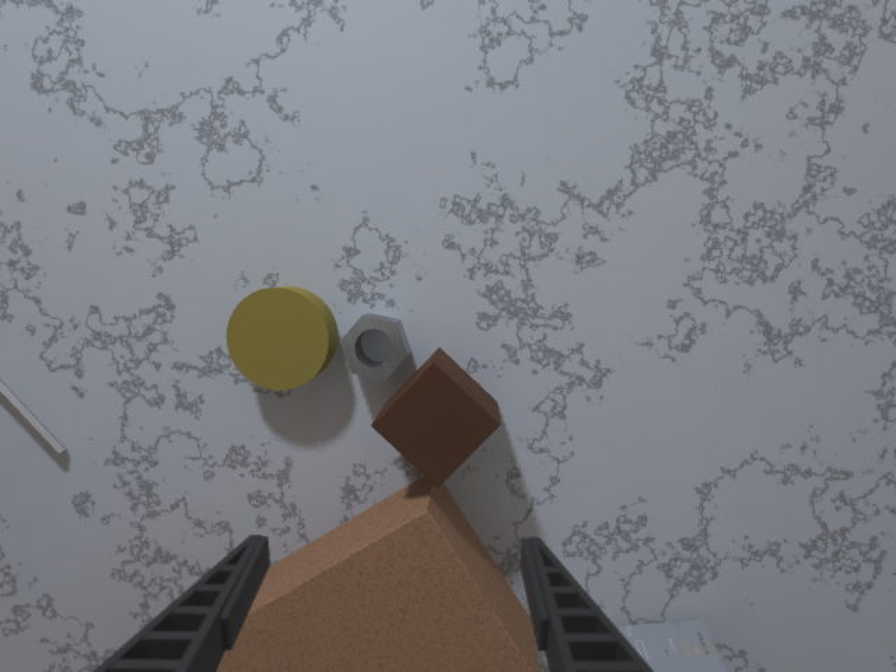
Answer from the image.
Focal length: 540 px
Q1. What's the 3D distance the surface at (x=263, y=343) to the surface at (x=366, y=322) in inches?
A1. 2 inches.

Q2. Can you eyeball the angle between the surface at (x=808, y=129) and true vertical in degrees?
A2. 90°.

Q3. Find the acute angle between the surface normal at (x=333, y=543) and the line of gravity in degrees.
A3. 90°.

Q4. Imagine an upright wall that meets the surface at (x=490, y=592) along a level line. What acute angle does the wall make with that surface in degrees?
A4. 1°.

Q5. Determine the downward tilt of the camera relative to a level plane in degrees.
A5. 82°.

